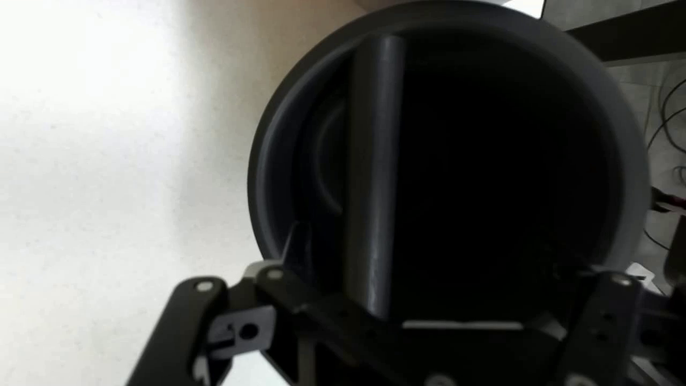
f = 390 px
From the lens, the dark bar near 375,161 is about 15 centimeters away.
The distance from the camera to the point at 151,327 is 36 centimeters.
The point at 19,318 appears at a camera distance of 35 centimeters.
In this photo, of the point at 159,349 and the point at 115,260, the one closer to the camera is the point at 159,349.
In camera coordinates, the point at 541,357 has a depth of 9 centimeters.
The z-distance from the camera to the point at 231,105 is 31 centimeters.
